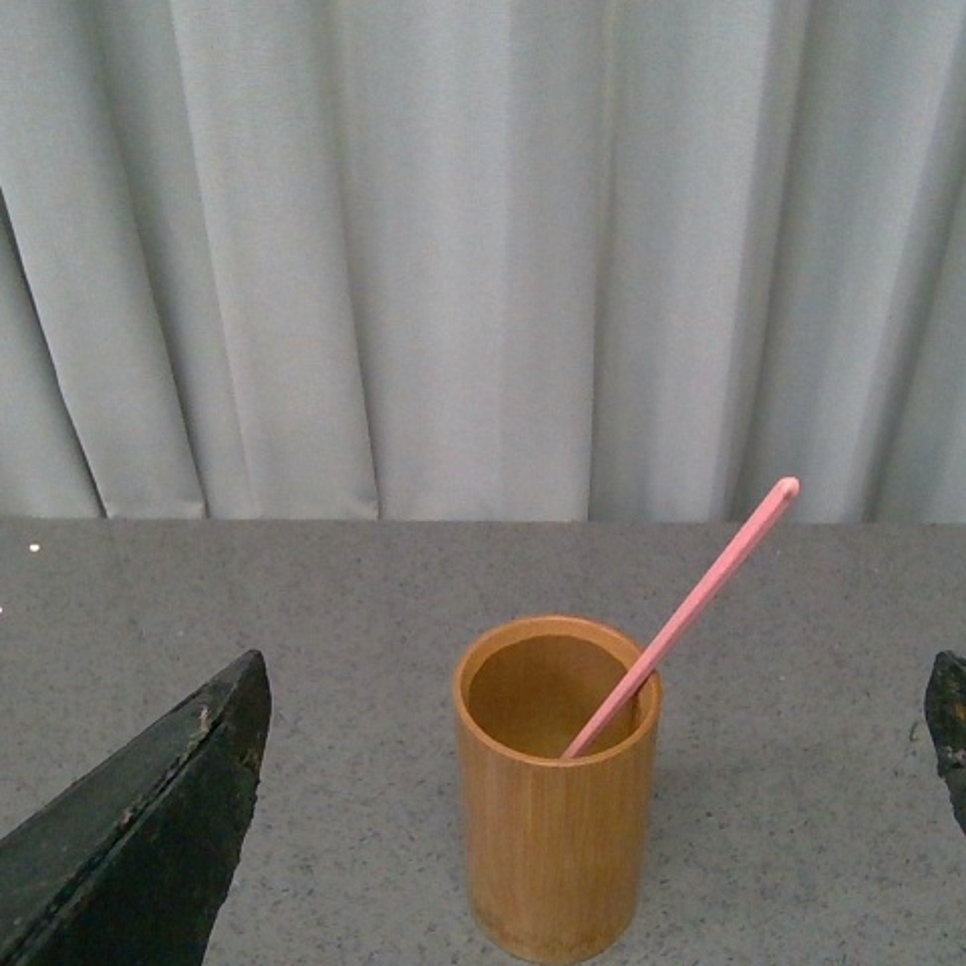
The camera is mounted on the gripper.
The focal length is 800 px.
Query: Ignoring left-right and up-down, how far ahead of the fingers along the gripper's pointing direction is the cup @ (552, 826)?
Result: 11.6 cm
